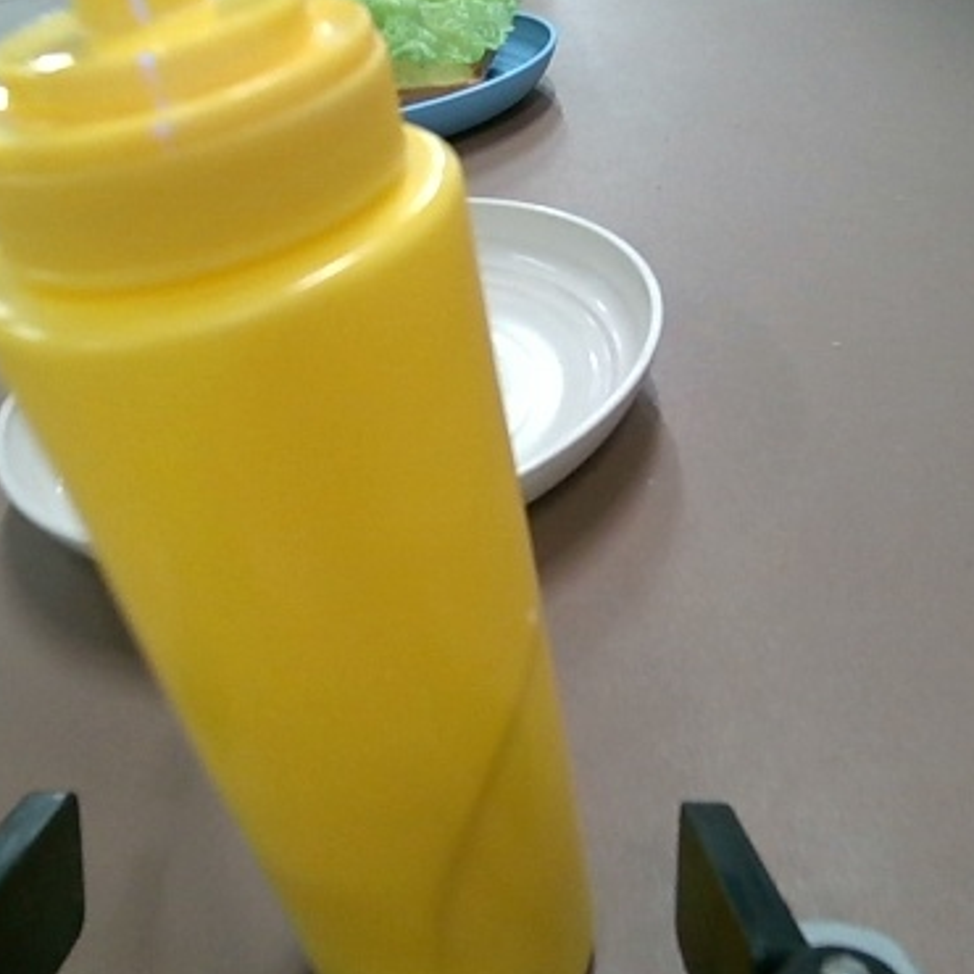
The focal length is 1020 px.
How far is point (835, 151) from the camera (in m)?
0.42
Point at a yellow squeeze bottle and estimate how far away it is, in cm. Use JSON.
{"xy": [225, 304], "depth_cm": 7.7}
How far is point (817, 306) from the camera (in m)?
0.32
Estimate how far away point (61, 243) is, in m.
0.08
